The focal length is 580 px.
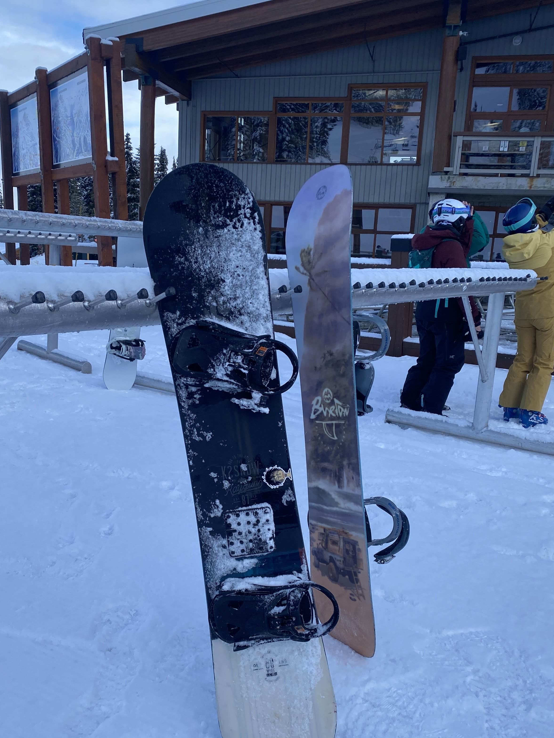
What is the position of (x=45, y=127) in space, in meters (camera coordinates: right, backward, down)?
(-3.14, -7.90, -3.26)

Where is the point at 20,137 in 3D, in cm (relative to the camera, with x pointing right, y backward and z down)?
(-386, -873, -348)

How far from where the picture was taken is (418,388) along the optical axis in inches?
182

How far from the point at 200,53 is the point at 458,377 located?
1056 cm

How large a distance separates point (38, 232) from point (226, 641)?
4162 mm

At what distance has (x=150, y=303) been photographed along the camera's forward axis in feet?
4.91

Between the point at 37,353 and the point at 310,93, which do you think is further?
the point at 310,93

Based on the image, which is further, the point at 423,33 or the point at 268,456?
the point at 423,33

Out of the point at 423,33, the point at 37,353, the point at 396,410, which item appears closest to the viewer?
the point at 396,410

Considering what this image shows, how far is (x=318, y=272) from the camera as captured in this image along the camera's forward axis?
73.6 inches

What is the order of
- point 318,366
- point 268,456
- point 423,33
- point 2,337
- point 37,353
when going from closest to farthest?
point 2,337, point 268,456, point 318,366, point 37,353, point 423,33

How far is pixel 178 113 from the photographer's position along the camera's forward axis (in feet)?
50.2

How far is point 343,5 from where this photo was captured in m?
11.1

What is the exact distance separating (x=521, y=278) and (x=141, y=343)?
2558mm

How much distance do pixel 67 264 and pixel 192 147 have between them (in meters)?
10.1

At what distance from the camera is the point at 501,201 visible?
1417 cm

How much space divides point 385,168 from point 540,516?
43.0ft

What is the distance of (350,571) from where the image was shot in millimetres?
1774

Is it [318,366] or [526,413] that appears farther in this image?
[526,413]

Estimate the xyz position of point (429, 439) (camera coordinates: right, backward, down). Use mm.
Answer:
(1041, -3989, 489)

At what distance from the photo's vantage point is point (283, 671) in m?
1.44

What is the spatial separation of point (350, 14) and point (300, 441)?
11434 mm

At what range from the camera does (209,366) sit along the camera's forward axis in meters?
1.49
